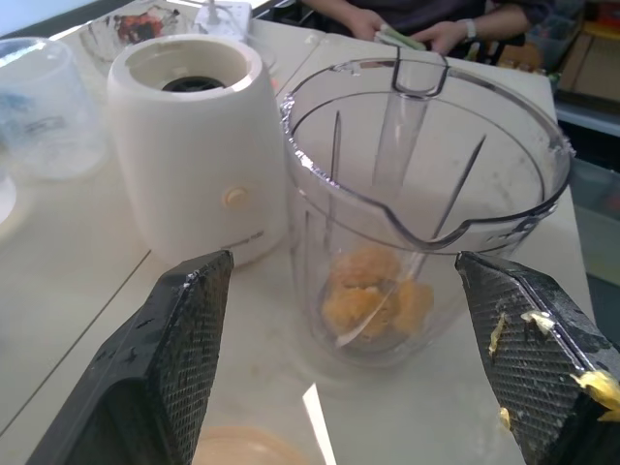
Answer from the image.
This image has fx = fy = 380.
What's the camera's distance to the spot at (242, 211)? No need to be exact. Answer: I'd say 285 mm.
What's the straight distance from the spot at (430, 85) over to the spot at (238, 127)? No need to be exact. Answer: approx 121 mm
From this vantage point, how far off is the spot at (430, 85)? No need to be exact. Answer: It's about 219 mm away.
